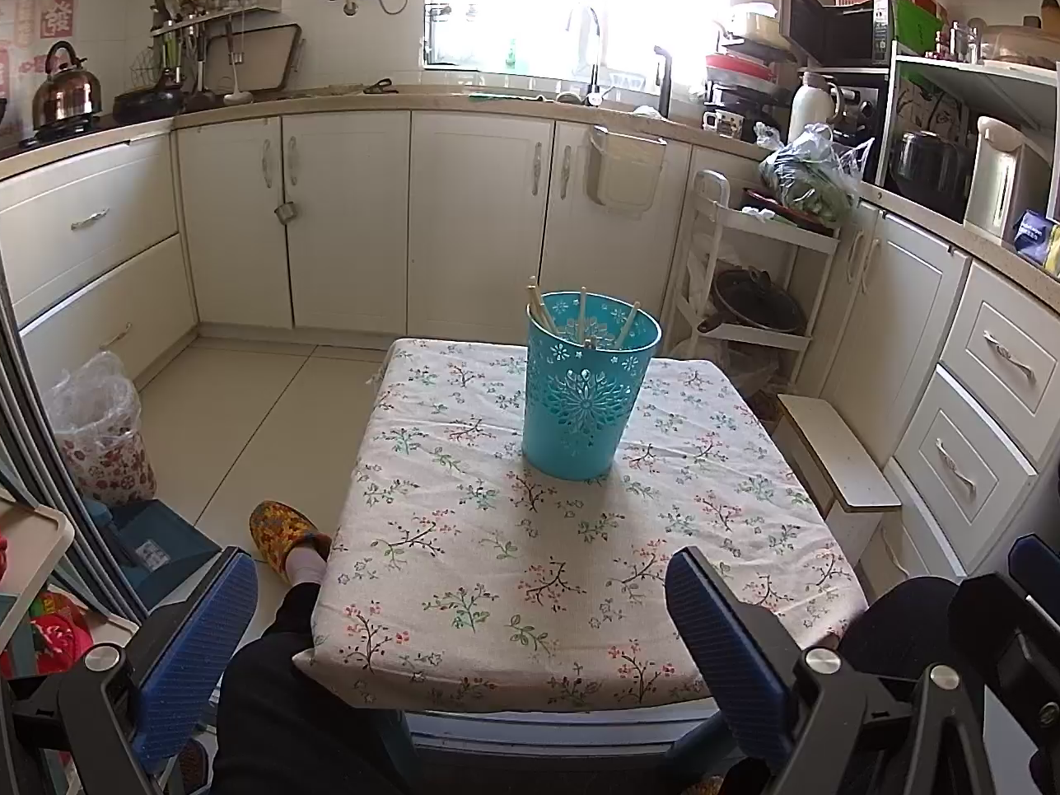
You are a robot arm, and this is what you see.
1. The teal cut-out holder width? A rough figure will do. Tell me briefly.
It's about 11 centimeters across.
2. Please, the length of the teal cut-out holder? A rough figure will do. Tell me briefly.
20 centimeters end to end.
3. Calculate the distance from the floral cloth at (x=544, y=600) to the teal cut-out holder at (x=586, y=388). A rough figure will do. Tell me briefly.
Roughly 19 centimeters in a straight line.
4. Out of the bagged bin and the floral cloth, which is closer in? Tell me briefly.
Going with the floral cloth.
5. Tell me the distance from the viewpoint to the teal cut-out holder. A rough figure will do. Tell me briefly.
It's roughly 44 centimeters from the lens.
